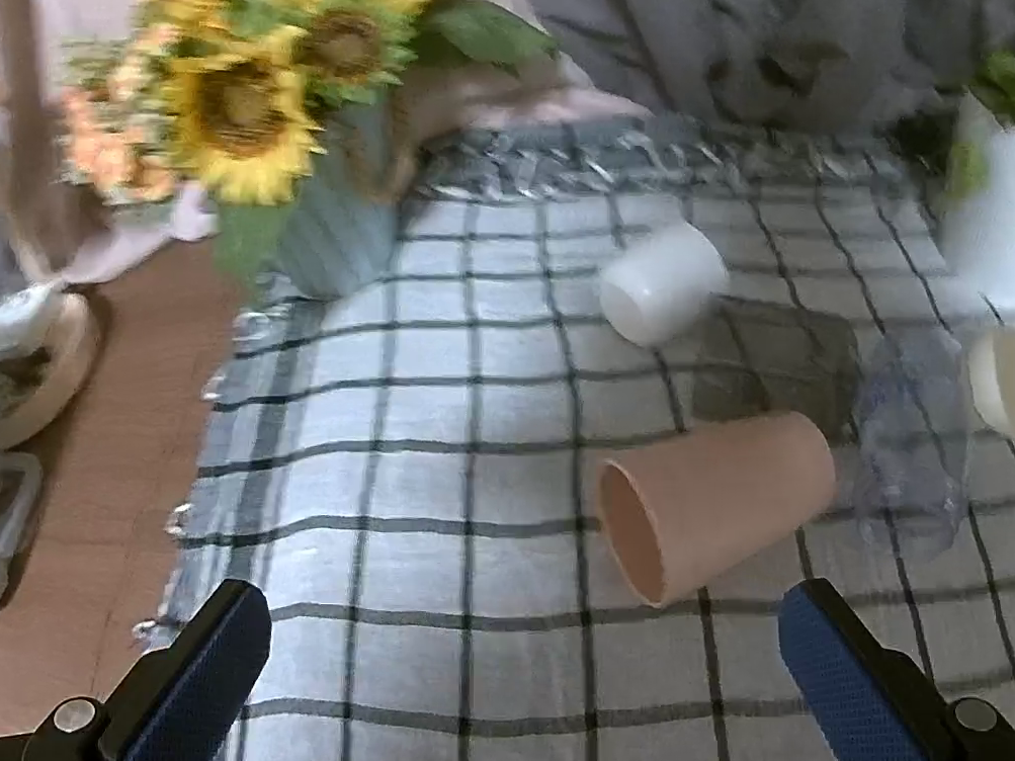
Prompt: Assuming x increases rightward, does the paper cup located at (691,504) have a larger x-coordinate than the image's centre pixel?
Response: yes

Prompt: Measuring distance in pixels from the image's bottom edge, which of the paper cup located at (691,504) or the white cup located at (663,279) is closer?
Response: the paper cup

